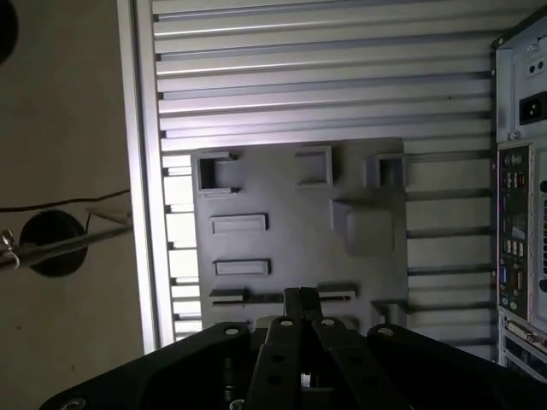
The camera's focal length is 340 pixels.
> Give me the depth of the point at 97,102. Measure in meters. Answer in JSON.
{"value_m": 1.136}
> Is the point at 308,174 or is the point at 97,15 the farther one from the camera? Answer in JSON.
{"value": "point at 97,15"}
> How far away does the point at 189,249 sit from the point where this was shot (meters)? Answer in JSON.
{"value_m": 0.362}
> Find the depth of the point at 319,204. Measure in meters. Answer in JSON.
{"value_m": 0.344}
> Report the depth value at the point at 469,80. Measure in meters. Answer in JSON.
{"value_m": 0.335}
